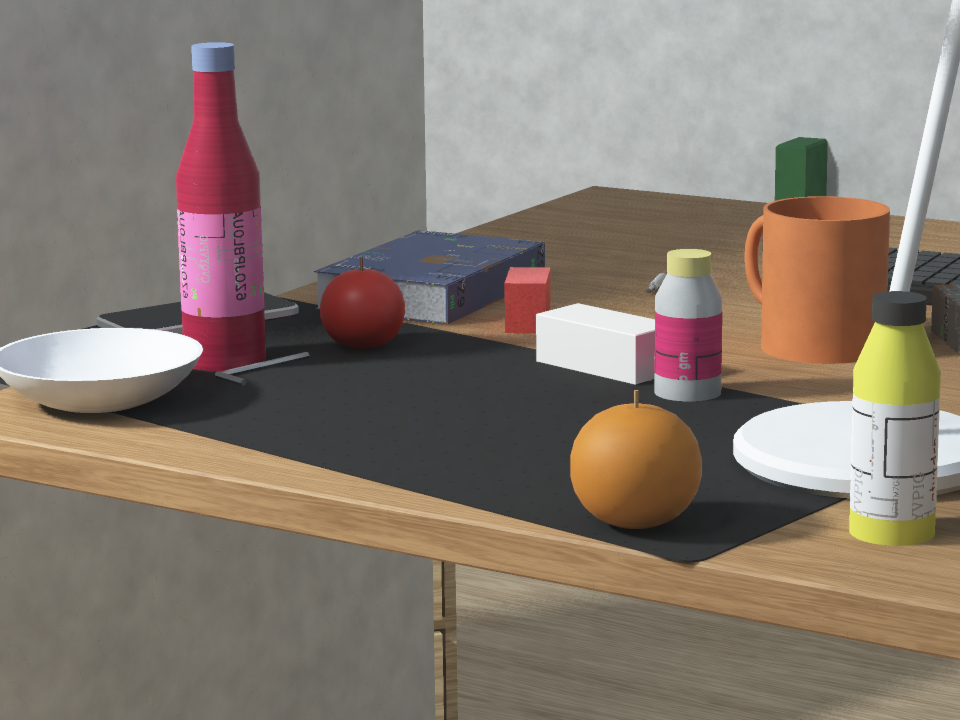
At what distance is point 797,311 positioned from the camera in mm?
1784

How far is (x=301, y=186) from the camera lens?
2.388 meters

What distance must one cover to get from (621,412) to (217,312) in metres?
0.451

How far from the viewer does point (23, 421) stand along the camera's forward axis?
1666 millimetres

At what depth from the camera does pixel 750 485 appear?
1506 mm

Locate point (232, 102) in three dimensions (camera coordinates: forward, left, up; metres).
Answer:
(1.755, 0.176, 0.183)

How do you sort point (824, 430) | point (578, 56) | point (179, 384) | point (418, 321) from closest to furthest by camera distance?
point (824, 430) → point (179, 384) → point (418, 321) → point (578, 56)

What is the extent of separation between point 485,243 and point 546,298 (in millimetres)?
179

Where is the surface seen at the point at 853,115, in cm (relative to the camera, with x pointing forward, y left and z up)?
(398.4, -60.1, 39.4)

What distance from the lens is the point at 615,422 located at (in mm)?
1406

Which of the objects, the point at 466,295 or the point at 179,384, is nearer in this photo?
the point at 179,384

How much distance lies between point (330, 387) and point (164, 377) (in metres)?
0.132

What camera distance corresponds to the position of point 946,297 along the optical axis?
183.2 centimetres

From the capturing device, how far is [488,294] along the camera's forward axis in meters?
1.968

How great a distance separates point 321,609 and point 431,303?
0.675m

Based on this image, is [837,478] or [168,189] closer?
[837,478]

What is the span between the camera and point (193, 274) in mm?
1770
